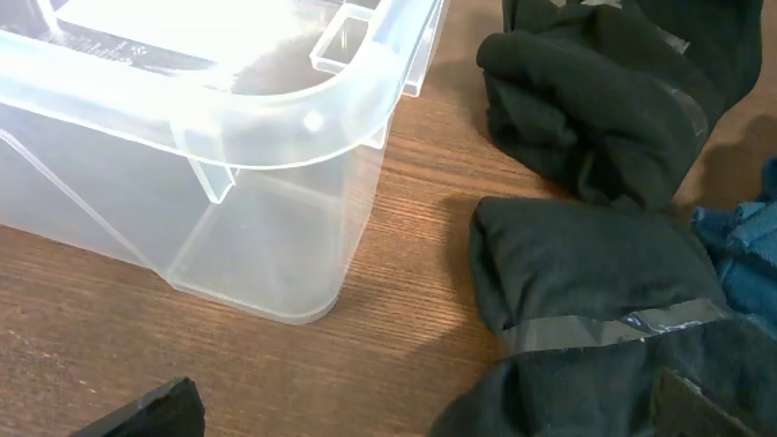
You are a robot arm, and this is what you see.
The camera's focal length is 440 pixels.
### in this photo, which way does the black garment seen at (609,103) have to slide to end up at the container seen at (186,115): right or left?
left

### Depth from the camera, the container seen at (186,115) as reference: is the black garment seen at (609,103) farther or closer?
farther

